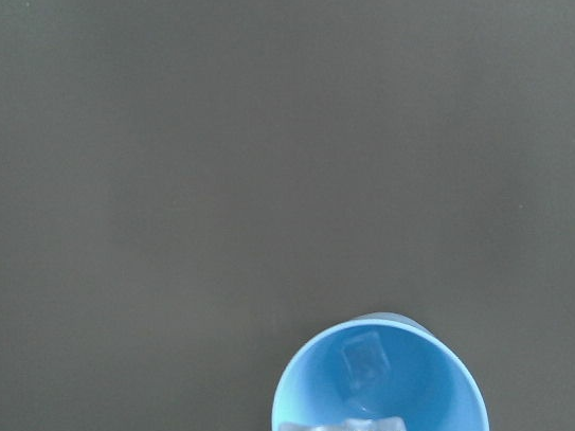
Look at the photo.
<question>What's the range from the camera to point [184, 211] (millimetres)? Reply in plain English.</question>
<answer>About 281 millimetres from the camera.</answer>
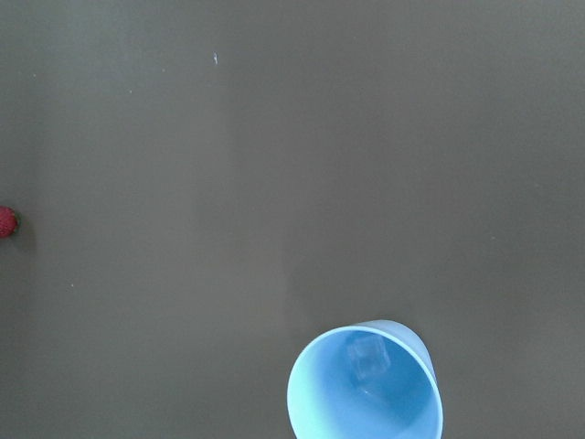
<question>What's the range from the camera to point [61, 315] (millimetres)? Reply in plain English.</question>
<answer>About 415 millimetres from the camera.</answer>
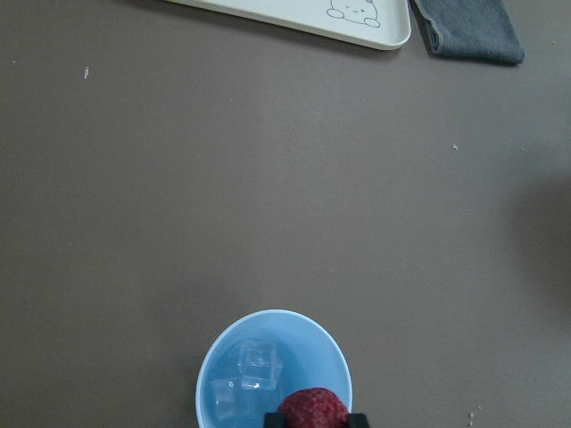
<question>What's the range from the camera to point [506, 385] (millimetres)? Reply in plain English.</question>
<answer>About 319 millimetres from the camera.</answer>
